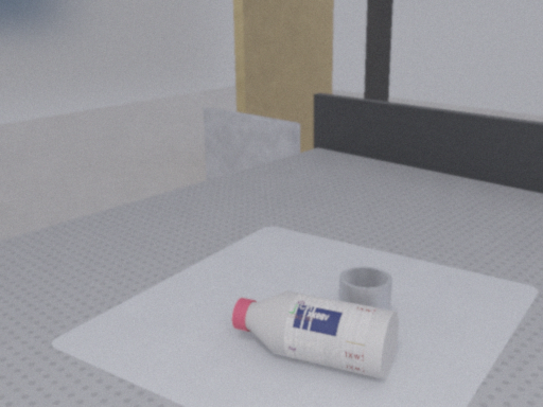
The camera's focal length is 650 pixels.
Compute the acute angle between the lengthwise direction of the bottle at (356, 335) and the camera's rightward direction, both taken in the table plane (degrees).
24
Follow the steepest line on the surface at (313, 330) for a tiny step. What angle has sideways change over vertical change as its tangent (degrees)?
29
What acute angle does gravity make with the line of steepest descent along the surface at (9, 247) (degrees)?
90
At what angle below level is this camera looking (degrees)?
19
